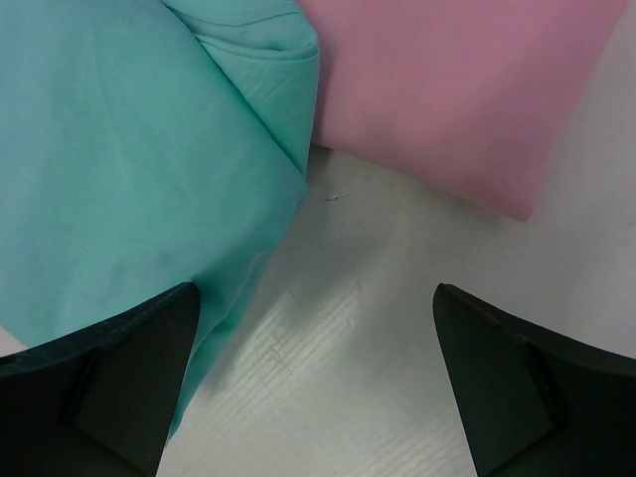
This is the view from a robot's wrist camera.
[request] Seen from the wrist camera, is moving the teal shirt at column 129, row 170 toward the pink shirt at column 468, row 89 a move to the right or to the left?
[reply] right
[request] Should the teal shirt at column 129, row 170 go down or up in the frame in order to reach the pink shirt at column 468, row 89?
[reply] up
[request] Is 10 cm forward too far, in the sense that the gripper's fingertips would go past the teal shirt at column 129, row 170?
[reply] yes
